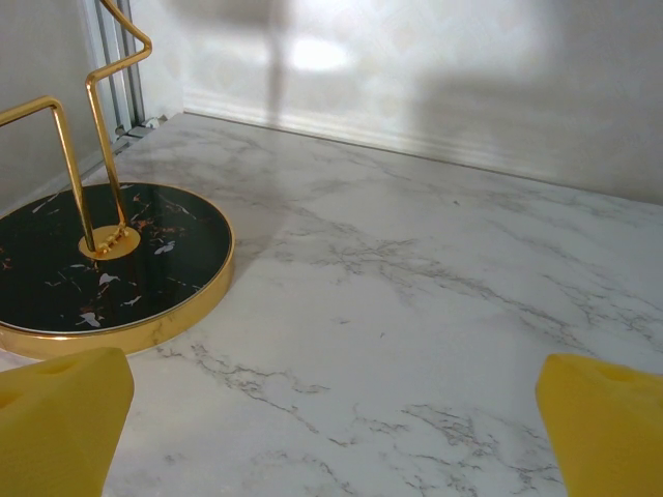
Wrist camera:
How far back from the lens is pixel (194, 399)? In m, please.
It's roughly 0.206 m from the lens.
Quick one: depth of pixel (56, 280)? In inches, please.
I'd say 9.0 in.
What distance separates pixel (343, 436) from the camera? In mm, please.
Somewhere near 201 mm.
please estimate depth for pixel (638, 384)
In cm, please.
Close to 7.4 cm.
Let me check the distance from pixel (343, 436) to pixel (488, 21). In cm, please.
Roughly 39.4 cm in a straight line.
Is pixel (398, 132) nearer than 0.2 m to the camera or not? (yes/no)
No.
